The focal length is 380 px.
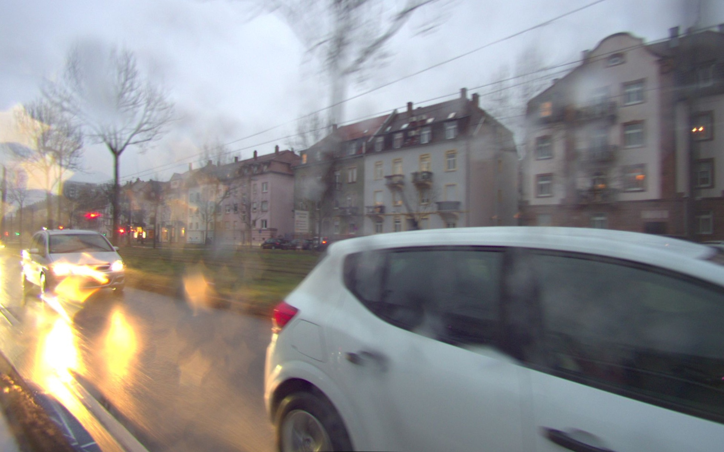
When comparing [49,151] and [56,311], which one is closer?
[56,311]

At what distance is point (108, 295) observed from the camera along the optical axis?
948 centimetres

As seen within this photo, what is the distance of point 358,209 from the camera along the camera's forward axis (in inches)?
1939

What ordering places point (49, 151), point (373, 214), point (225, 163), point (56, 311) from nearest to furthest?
point (56, 311) < point (49, 151) < point (225, 163) < point (373, 214)

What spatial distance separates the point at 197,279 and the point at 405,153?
36.9 metres

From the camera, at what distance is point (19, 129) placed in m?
23.0

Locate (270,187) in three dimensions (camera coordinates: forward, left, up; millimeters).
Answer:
(62430, 14266, 6037)

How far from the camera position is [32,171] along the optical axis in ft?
83.5

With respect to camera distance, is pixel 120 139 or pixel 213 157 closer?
pixel 120 139

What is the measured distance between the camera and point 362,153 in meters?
48.8

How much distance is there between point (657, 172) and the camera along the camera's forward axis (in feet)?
94.8

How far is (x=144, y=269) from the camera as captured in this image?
1416cm

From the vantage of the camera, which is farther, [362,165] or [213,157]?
[362,165]

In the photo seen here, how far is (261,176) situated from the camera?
2531 inches

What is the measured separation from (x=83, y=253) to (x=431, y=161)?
37.0 metres

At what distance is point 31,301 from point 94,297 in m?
1.20

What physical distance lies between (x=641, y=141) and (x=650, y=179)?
9.96 feet

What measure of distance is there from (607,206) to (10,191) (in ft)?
165

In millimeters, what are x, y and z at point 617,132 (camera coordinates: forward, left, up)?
(30693, -21278, 7322)

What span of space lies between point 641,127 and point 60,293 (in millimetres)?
37380

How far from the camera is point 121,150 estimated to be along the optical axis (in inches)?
640

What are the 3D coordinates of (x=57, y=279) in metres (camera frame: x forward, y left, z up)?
(9.11, 7.24, -1.30)

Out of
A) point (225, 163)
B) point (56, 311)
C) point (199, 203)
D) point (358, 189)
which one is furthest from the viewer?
point (199, 203)
